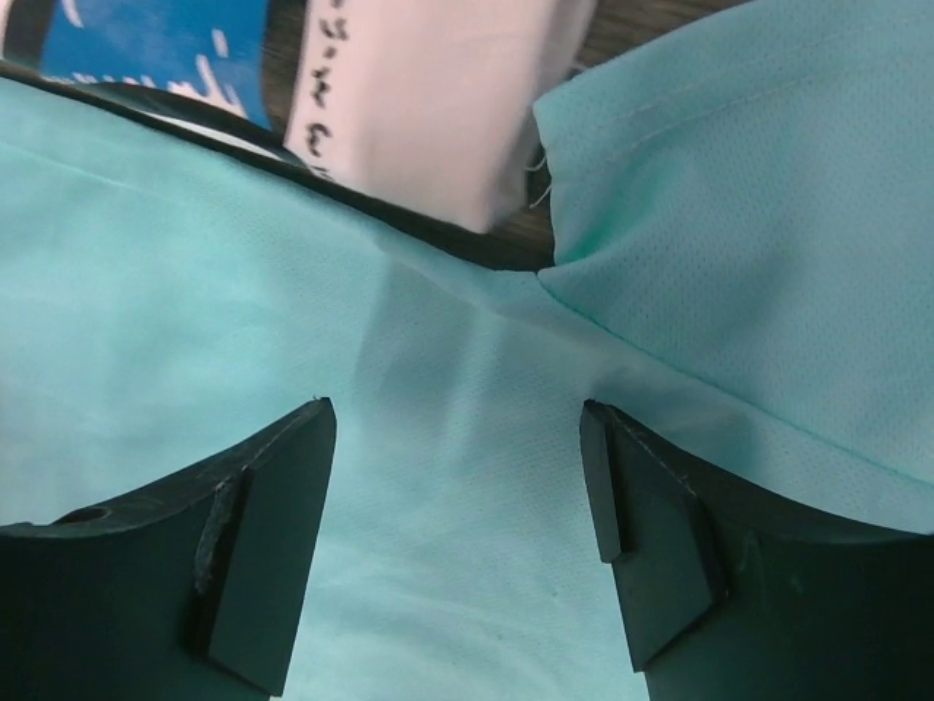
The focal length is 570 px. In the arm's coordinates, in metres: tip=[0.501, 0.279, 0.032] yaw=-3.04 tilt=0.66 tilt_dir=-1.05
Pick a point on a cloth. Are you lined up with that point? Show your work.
Cloth: pixel (734, 292)
Where the gripper would land if lowered straight down: (466, 409)
Error right in the image ≈ 0.062 m
Error up in the image ≈ 0.037 m
Image right, in the arm's axes = (cos(yaw), sin(yaw)) = (cos(-3.04), sin(-3.04)) = (-0.995, -0.101)
Image up, in the arm's axes = (-sin(yaw), cos(yaw)) = (0.101, -0.995)
Move = error right * image right + error up * image up = 0.062 * (-0.995, -0.101) + 0.037 * (0.101, -0.995) = (-0.058, -0.043) m
Goal = tip + move = (0.501, 0.279) + (-0.058, -0.043) = (0.443, 0.236) m
Distance to move = sqrt((-0.058)^2 + (-0.043)^2) = 0.072 m
Lined up (within 0.02 m)? 0.072 >= 0.02, so no
